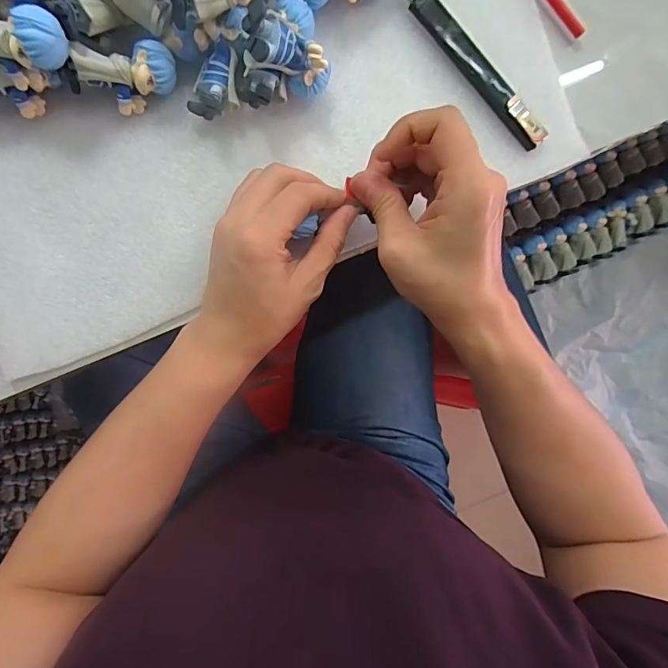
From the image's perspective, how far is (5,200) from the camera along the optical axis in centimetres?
24.7

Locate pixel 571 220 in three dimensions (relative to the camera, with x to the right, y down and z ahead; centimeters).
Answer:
(28.6, -13.9, 58.0)

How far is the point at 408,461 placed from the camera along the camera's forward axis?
0.487 metres

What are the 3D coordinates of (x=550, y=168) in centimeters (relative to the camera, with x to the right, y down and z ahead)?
(14.3, -11.1, 31.7)

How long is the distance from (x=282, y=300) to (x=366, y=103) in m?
0.151

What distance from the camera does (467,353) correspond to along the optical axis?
0.258m

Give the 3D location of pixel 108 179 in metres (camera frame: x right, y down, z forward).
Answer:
(-0.141, -0.096, 0.259)

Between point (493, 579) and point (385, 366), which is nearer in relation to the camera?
point (493, 579)

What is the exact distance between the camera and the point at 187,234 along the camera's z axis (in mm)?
271

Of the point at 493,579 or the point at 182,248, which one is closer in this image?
the point at 493,579

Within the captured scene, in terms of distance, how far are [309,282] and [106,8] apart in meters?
0.184

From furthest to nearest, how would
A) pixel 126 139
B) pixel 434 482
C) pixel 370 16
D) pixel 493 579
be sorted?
pixel 434 482
pixel 370 16
pixel 126 139
pixel 493 579

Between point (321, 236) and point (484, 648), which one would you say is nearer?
point (484, 648)

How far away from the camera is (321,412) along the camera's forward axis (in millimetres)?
503

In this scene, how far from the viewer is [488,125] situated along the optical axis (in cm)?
30.8

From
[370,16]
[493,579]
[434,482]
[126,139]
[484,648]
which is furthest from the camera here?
[434,482]

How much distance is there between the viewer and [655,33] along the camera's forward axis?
34.0cm

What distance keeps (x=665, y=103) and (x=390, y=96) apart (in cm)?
20.5

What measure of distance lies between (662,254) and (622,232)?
76mm

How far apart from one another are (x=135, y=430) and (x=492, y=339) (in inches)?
8.23

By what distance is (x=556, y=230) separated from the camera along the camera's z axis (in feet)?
1.891

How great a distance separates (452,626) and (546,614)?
0.164 ft

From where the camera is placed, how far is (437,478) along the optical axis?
1.645 feet
